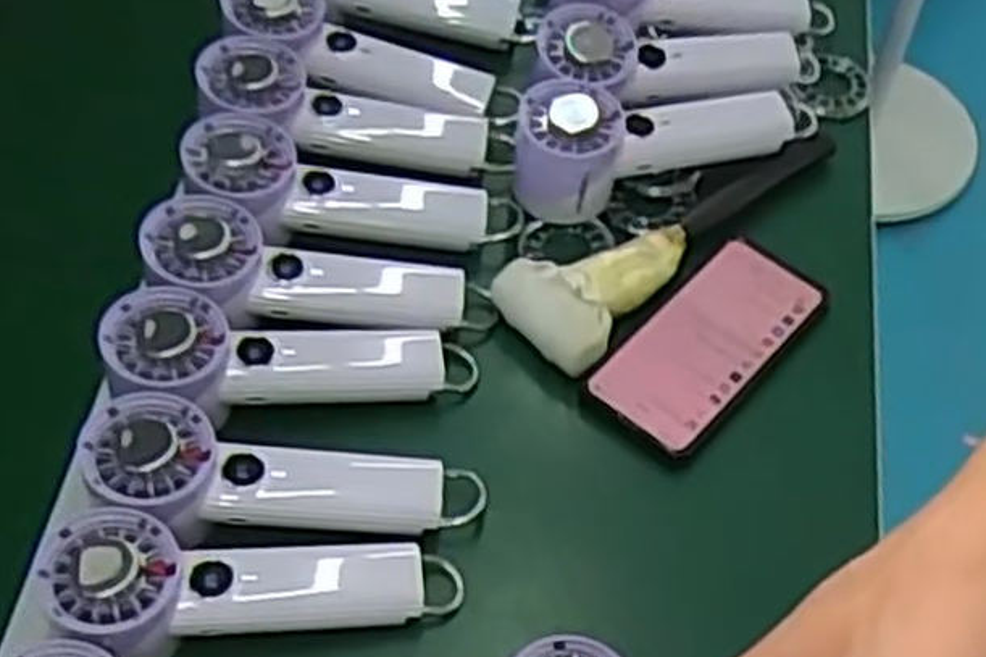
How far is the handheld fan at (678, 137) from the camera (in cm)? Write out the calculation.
Edges: (516, 120), (797, 135)
Real span ≈ 17.5 cm
Span in the image = √((797 - 516)² + (135 - 120)²) = 281 px
Focal length ≈ 1210 px
Distance from the camera = focal length · real span / span in the image = 1210 · 17.5 / 281 = 75.4 cm
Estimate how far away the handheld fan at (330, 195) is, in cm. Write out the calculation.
Edges: (183, 134), (512, 240)
Real span ≈ 20.3 cm
Span in the image = √((512 - 183)² + (240 - 134)²) = 346 px
Distance from the camera = focal length · real span / span in the image = 1210 · 20.3 / 346 = 71.0 cm
